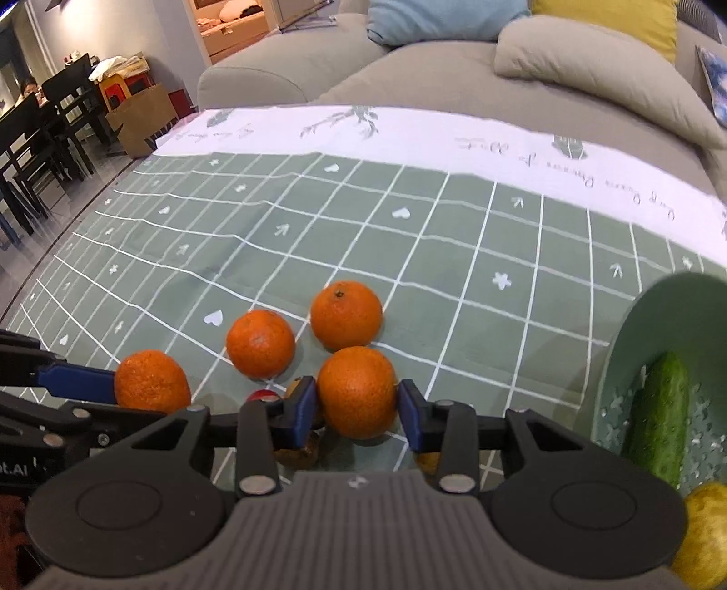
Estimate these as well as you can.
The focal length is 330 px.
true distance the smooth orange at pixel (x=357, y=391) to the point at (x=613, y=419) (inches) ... 6.2
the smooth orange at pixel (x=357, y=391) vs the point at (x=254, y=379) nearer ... smooth orange at pixel (x=357, y=391)
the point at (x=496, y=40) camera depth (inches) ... 23.8
